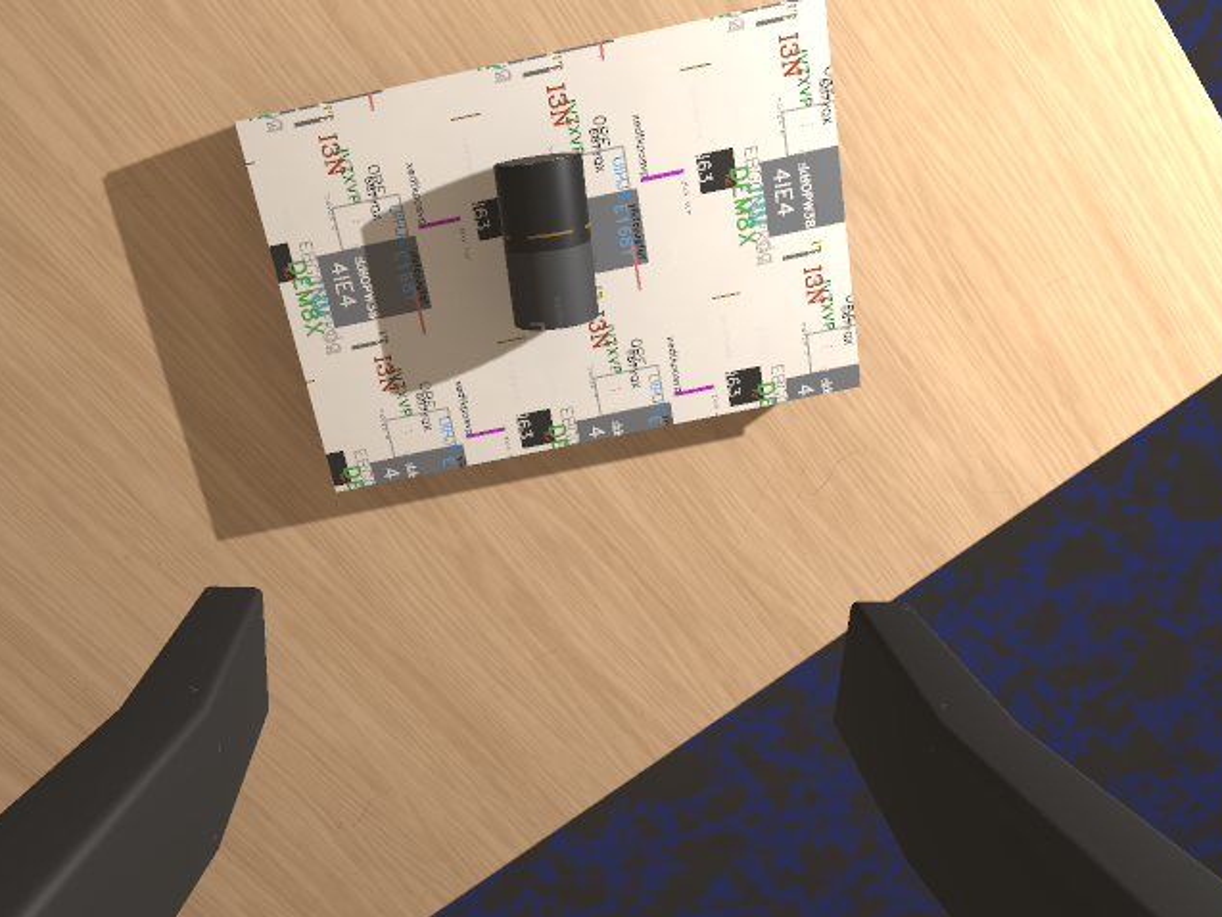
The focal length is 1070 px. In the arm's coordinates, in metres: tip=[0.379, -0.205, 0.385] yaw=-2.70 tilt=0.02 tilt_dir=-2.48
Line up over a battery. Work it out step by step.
Battery: pixel (547, 240)
Spot straight below the gripper: (498, 281)
Gap right in the picture ~ 0.017 m
Gap up in the picture ~ 0.021 m
Picture right, in the arm's axes = (cos(yaw), sin(yaw)) = (cos(-2.70), sin(-2.70)) = (-0.904, -0.427)
Picture up, in the arm's axes = (-sin(yaw), cos(yaw)) = (0.427, -0.904)
Move = gap right * picture right + gap up * picture up = 0.017 * (-0.904, -0.427) + 0.021 * (0.427, -0.904) = (-0.006, -0.026) m
Goal = tip + move = (0.379, -0.205) + (-0.006, -0.026) = (0.373, -0.231) m
Length of the move = sqrt((-0.006)**2 + (-0.026)**2) = 0.027 m
Lined up before moving (within 0.02 m)? 0.027 >= 0.02, so no
